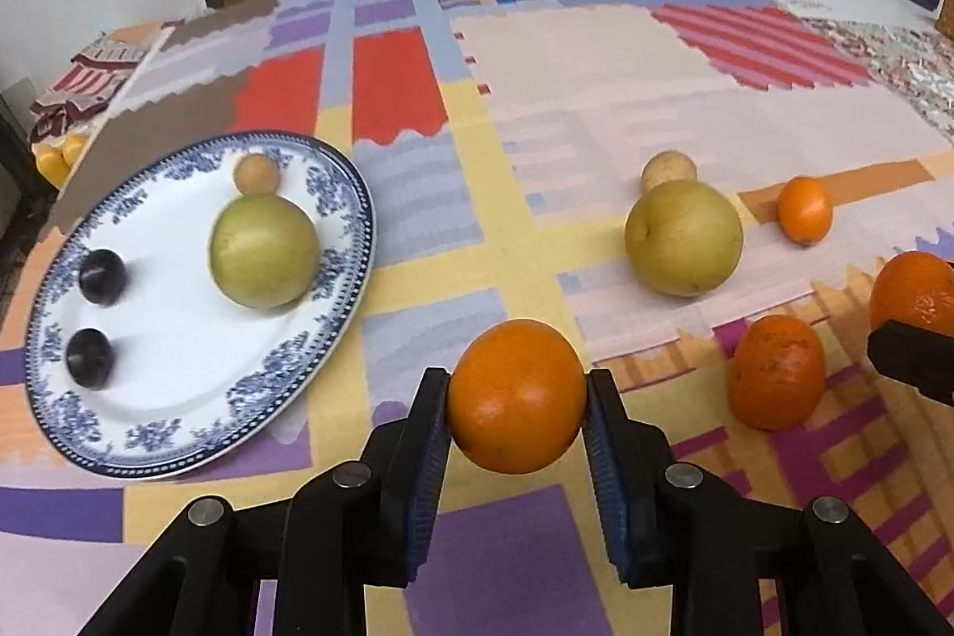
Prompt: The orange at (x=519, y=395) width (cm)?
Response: 3.0 cm.

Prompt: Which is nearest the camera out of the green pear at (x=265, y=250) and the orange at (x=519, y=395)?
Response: The orange.

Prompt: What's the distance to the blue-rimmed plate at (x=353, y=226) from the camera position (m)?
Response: 0.222 m.

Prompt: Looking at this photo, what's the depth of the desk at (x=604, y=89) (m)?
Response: 0.322 m.

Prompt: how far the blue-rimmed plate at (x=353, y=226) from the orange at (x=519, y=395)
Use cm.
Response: 15.3 cm.

